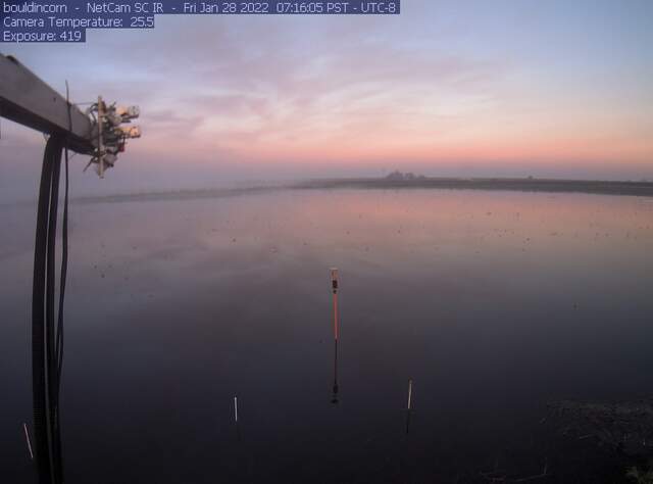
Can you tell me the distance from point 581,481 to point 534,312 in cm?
1088

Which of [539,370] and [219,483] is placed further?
[539,370]

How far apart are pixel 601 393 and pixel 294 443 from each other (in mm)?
10004

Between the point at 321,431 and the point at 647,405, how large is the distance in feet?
32.4

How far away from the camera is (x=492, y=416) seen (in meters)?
10.3

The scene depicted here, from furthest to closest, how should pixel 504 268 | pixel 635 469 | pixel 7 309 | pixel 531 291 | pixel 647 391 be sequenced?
pixel 504 268 → pixel 531 291 → pixel 7 309 → pixel 647 391 → pixel 635 469

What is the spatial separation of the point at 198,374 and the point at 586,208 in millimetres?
74701

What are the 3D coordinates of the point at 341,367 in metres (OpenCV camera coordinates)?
(0.55, 4.65, 12.83)

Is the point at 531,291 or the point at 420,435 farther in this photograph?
the point at 531,291

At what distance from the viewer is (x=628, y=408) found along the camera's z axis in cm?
1030

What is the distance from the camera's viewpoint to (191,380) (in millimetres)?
11852

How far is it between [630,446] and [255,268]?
69.7 ft

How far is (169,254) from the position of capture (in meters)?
28.3

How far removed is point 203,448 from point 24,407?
5.89 m

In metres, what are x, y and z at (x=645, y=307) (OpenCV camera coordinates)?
(17.00, 3.51, 18.39)

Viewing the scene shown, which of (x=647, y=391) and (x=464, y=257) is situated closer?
(x=647, y=391)

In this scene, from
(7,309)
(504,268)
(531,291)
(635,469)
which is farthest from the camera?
(504,268)

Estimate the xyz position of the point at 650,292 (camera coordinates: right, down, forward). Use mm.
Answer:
(19448, 3032, 20703)

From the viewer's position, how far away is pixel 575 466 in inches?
334

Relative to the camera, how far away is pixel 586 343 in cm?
1452

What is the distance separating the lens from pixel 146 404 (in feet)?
34.7

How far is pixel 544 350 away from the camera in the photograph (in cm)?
1396

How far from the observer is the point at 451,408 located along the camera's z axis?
10695mm
